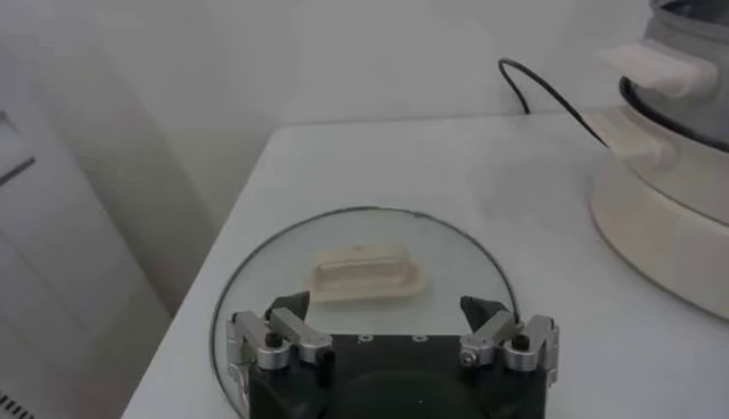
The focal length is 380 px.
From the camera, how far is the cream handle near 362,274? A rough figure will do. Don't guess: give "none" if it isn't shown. approximately 13 inches
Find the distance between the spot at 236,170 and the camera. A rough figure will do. approximately 29 inches
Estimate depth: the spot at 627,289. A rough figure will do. approximately 14 inches
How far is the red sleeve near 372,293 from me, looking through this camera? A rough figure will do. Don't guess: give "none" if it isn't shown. none
